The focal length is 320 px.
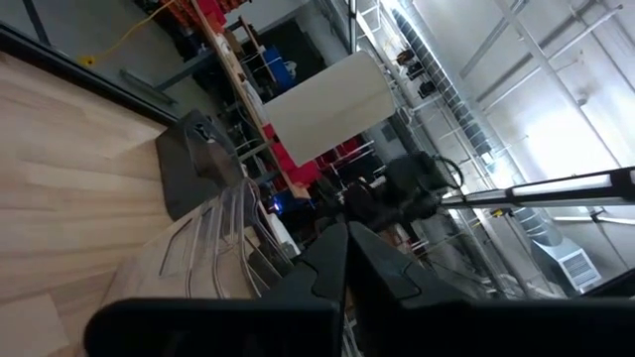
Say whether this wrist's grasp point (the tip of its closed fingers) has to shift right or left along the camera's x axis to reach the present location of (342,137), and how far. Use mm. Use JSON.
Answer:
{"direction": "right", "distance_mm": 39}

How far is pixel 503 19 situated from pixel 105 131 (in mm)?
3294

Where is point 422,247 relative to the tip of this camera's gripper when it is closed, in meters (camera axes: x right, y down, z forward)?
(1.515, 0.963, 4.678)

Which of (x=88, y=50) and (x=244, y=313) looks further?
(x=88, y=50)

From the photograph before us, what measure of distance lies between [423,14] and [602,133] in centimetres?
246.4

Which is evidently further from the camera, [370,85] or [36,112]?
[370,85]

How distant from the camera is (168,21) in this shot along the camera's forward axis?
396.5 cm

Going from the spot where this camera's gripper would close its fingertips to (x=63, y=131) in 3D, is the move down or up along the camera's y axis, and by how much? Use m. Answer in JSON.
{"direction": "up", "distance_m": 0.074}

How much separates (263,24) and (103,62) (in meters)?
2.959

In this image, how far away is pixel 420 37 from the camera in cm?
381.1

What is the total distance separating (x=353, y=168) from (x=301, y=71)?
168.4 centimetres

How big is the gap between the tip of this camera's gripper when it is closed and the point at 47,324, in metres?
0.252

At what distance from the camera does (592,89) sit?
7.788 ft

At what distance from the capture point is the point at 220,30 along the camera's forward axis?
111.02 inches

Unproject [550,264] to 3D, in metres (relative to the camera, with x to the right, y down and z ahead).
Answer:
(2.677, 0.961, 3.694)

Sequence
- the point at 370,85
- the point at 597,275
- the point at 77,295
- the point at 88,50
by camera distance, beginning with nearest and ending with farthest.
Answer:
the point at 77,295 → the point at 370,85 → the point at 88,50 → the point at 597,275

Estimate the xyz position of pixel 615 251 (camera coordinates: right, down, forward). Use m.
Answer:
(2.916, 0.688, 3.132)

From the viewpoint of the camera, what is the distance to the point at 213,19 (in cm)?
272.5

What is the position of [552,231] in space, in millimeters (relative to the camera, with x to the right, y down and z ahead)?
(2648, 569, 3625)

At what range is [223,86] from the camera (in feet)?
14.006

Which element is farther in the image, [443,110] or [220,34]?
[443,110]

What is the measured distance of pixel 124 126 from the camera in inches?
18.21

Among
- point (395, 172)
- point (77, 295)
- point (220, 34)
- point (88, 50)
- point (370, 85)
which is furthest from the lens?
point (220, 34)

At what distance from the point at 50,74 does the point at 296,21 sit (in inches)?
199.46

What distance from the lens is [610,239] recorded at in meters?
3.130

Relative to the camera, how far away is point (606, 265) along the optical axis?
3.291 meters

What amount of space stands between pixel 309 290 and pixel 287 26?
538.0 centimetres
